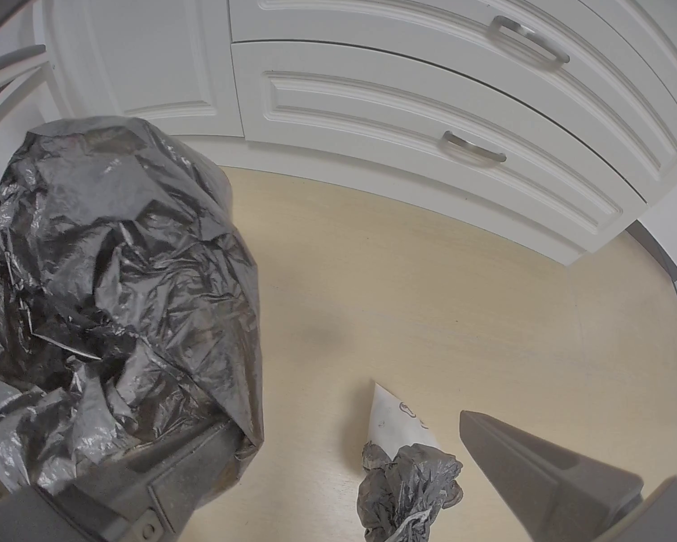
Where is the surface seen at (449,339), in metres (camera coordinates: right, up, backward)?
(0.171, -0.102, -0.325)

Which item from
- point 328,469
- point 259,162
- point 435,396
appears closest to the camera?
point 328,469

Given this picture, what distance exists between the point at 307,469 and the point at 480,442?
24.5 centimetres

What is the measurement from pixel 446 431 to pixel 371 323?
0.187 metres

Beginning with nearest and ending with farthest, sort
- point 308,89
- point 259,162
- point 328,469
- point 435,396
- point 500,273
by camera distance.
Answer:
point 328,469 < point 435,396 < point 308,89 < point 500,273 < point 259,162

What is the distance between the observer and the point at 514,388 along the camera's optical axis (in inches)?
11.27

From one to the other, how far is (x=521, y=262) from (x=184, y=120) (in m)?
0.766

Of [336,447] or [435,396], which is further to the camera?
[435,396]

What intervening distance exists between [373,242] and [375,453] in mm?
320

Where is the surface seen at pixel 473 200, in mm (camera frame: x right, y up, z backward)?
(259, 142, -408)

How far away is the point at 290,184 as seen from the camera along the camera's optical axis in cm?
47.0

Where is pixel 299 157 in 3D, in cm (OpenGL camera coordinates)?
(-7.6, 22.3, -43.7)

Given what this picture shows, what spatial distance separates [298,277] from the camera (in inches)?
14.15

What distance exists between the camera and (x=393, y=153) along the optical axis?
1.234ft

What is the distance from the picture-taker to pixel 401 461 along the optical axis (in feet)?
0.414

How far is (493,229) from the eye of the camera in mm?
449

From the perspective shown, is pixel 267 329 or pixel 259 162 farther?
pixel 259 162

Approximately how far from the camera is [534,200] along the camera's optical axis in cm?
34.6

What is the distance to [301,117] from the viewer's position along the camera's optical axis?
0.360 metres

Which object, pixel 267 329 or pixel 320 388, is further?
pixel 267 329

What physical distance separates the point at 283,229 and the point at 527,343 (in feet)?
1.592

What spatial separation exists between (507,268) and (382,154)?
1.094 feet

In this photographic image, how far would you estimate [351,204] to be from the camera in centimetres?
45.2
